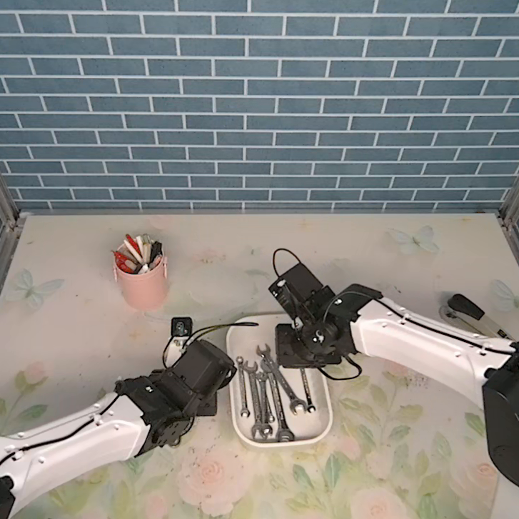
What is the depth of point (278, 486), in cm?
84.5
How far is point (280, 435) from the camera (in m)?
0.904
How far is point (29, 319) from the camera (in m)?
1.051
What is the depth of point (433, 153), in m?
1.141
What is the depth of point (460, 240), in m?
1.196
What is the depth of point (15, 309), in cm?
106.6
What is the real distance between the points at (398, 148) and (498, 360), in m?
0.707
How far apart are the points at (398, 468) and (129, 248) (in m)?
0.621
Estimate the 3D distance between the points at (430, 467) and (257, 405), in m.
0.303
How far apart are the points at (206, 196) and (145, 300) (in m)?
0.309
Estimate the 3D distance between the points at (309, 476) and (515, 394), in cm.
46.2
